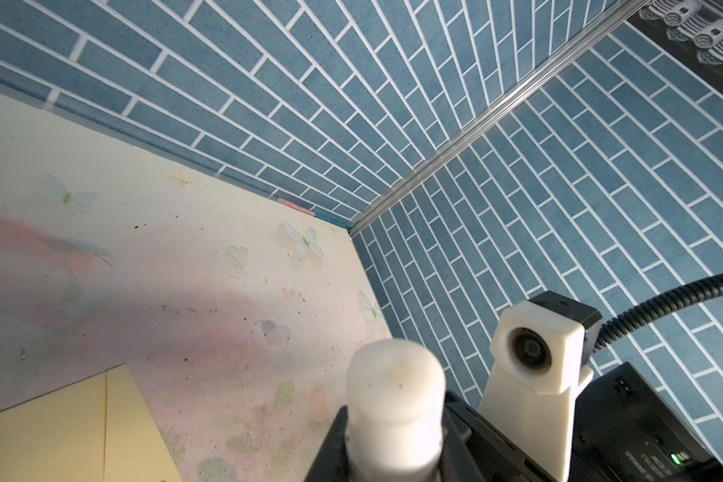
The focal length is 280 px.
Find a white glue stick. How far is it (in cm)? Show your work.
Location: (395, 397)
Edge pixels: (347, 409), (442, 412)
Size in the image = √((442 − 347)² + (412 − 409)²) = 95 px
True size ≈ 2.2 cm
Distance = focal length × true size ÷ size in the image = 280 × 2.2 ÷ 95 = 6.5 cm
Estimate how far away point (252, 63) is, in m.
0.42
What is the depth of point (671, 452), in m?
0.16
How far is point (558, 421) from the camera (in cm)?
13.4
